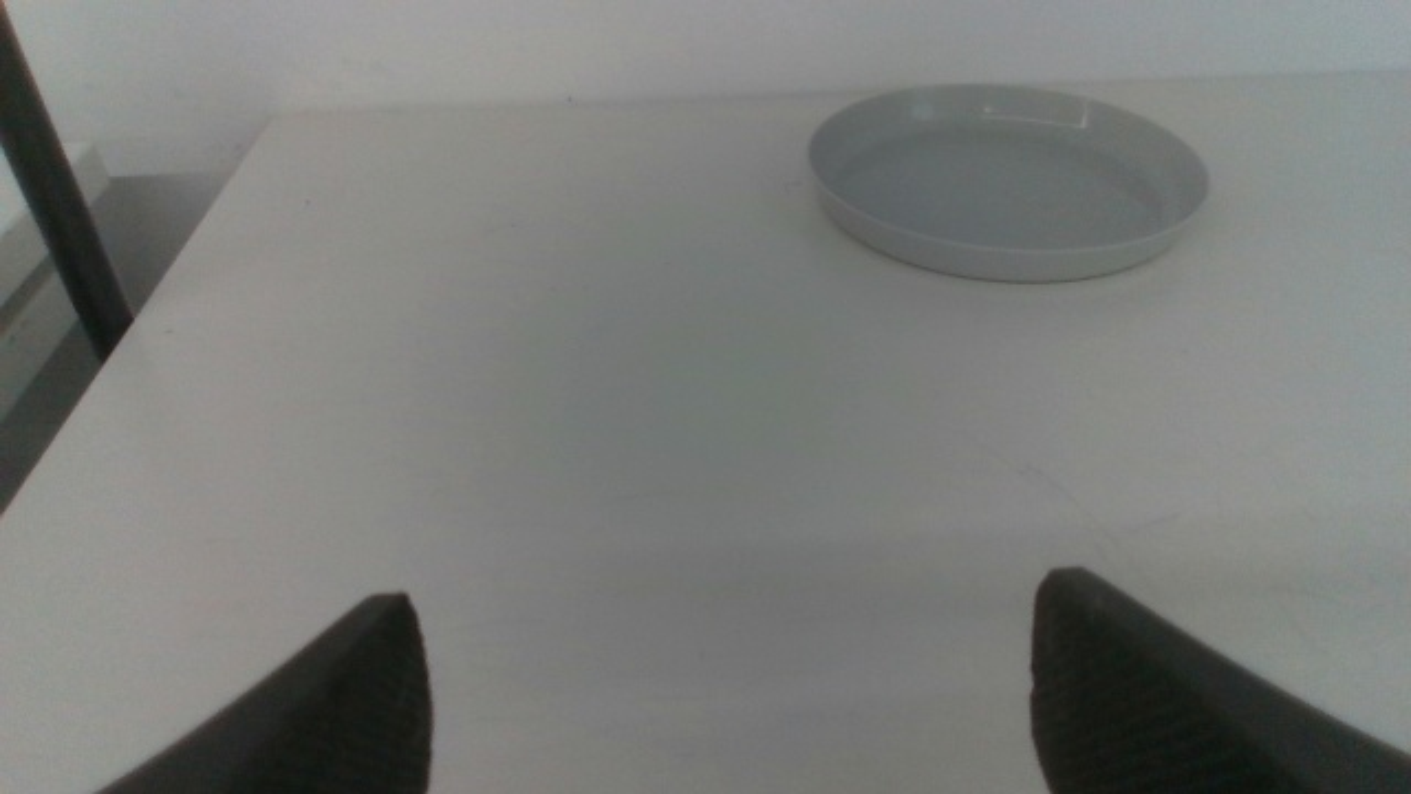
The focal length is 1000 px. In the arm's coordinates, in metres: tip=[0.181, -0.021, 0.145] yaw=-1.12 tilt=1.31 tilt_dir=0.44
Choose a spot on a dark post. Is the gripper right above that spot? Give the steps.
Dark post: pixel (54, 188)
Going straight down, the gripper lands: below the image
Gap right in the image ≈ -0.242 m
Gap up in the image ≈ 0.269 m
Image right, in the arm's axes = (cos(yaw), sin(yaw)) = (cos(-1.12), sin(-1.12)) = (0.436, -0.900)
Image up, in the arm's axes = (-sin(yaw), cos(yaw)) = (0.900, 0.436)
Move = gap right · image right + gap up · image up = -0.242 · (0.436, -0.900) + 0.269 · (0.900, 0.436) = (0.137, 0.335) m
Goal = tip + move = (0.181, -0.021) + (0.137, 0.335) = (0.318, 0.314) m
Distance to move = √(0.137² + 0.335²) = 0.362 m
Lined up (within 0.02 m)? 0.362 ≥ 0.02, so no
